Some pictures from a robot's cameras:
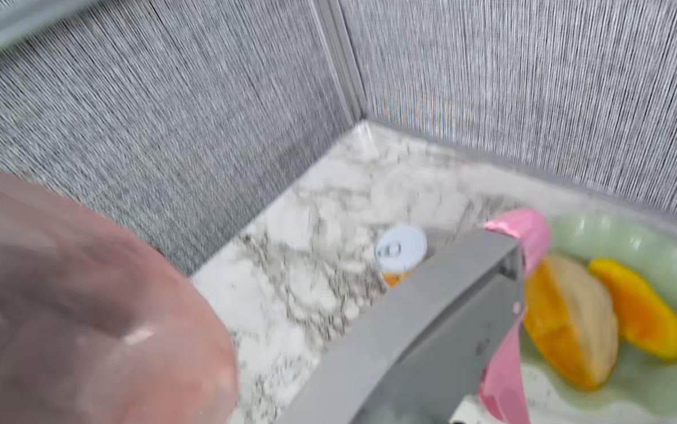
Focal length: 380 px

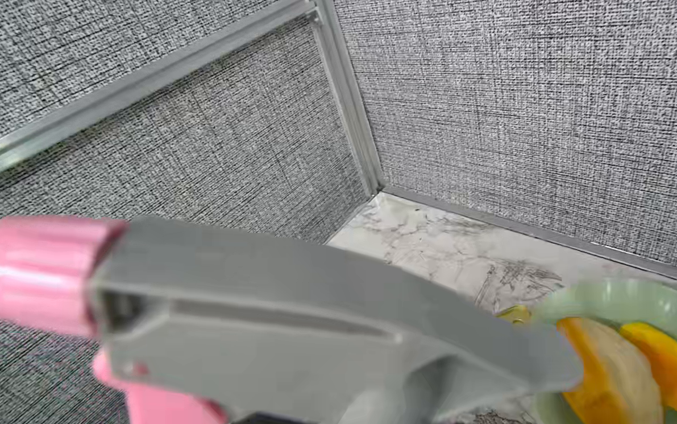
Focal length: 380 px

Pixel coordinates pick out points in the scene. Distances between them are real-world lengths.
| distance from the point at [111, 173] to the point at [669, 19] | 73 cm |
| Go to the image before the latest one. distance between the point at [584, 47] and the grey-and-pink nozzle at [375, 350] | 54 cm |
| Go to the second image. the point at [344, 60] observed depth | 77 cm |
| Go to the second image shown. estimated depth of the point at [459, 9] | 55 cm |
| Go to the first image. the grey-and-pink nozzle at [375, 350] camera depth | 7 cm |
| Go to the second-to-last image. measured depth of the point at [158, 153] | 67 cm |
